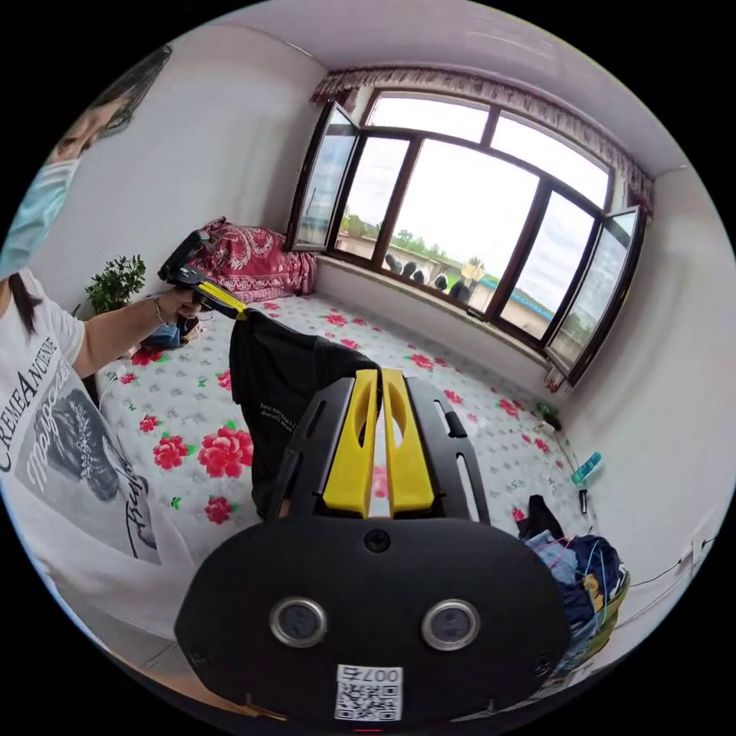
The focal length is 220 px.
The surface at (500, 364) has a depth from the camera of 154.7 centimeters.
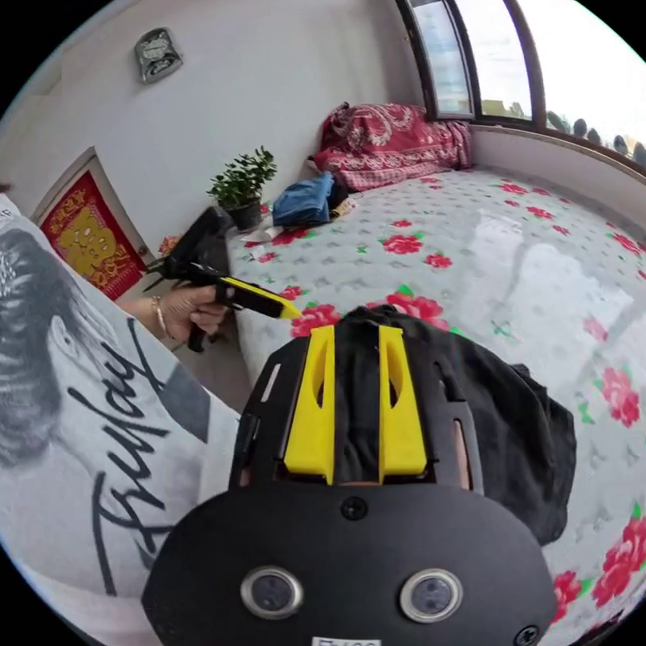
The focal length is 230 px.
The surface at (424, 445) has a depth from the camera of 5.8 centimeters.
